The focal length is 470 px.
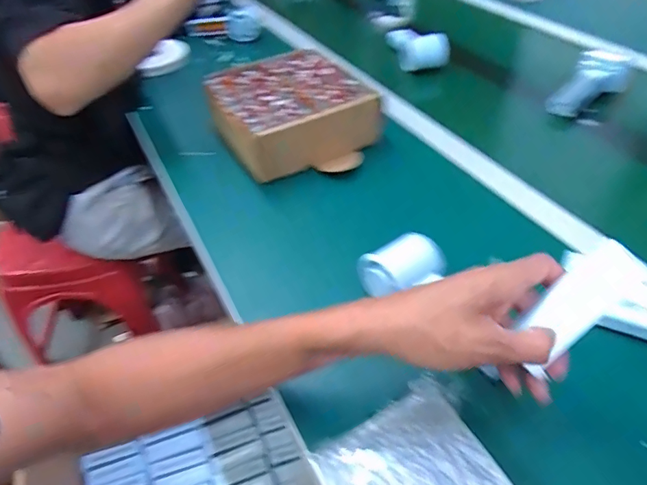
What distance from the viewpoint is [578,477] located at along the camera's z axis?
38.1 cm

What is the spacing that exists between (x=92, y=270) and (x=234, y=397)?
74.2 centimetres

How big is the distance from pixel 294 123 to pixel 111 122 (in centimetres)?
39.2

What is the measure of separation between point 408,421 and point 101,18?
0.575 m

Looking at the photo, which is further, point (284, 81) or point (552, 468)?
point (284, 81)

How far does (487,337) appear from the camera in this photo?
289mm

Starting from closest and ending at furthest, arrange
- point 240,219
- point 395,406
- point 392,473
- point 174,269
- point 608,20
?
point 392,473, point 395,406, point 240,219, point 608,20, point 174,269

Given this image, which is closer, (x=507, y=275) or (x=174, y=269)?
(x=507, y=275)

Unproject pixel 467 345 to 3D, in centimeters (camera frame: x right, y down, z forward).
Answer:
(8.9, 6.4, 29.1)

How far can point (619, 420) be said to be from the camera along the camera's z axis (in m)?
0.388

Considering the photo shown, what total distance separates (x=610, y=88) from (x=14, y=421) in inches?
33.12

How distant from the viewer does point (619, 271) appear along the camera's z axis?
441 mm

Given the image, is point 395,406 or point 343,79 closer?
point 395,406

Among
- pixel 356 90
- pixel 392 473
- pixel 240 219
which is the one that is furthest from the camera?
pixel 240 219

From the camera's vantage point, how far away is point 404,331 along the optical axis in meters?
0.305

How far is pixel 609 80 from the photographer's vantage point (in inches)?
28.15

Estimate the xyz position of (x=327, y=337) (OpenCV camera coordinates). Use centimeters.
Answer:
(0.3, 6.4, 31.9)

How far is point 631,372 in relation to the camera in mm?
404

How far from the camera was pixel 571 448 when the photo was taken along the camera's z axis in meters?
0.388

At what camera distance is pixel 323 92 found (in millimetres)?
623

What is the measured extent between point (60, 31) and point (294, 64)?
0.980 feet

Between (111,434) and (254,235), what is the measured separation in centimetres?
56.4

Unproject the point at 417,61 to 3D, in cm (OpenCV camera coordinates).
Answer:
(16.6, -31.9, 82.9)
